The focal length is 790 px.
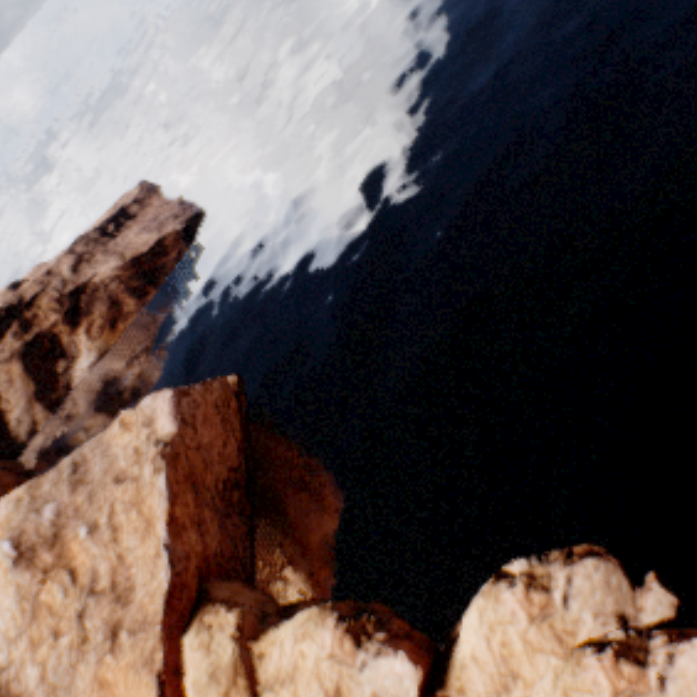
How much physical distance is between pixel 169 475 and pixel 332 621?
12.8 m

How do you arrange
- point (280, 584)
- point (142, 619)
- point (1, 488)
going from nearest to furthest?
point (142, 619) → point (280, 584) → point (1, 488)

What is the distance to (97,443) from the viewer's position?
50.8 metres

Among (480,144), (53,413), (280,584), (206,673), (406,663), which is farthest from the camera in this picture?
(53,413)

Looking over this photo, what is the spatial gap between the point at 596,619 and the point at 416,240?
27.3m

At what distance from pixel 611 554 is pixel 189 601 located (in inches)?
800

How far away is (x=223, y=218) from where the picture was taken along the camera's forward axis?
75273 mm

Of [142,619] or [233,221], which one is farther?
[233,221]

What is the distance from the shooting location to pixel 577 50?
163ft

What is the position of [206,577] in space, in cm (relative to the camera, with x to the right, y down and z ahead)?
(-717, 1109, 4182)

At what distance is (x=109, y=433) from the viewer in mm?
50385

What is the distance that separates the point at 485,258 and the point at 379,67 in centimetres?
3164

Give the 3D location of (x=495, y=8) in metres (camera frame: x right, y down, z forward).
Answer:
(11.80, -27.44, 60.19)

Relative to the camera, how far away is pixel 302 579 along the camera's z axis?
42.8 m

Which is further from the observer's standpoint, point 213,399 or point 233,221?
point 233,221

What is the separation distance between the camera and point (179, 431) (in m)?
45.2

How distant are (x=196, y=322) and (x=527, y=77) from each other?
3352 centimetres

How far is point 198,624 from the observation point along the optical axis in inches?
1527

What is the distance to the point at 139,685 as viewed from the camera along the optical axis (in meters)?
38.6

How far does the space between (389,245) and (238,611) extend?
2527 cm

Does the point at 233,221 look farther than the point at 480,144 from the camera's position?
Yes

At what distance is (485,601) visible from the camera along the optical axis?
32173 millimetres

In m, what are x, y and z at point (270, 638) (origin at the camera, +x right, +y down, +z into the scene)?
(-3.44, 12.37, 36.95)
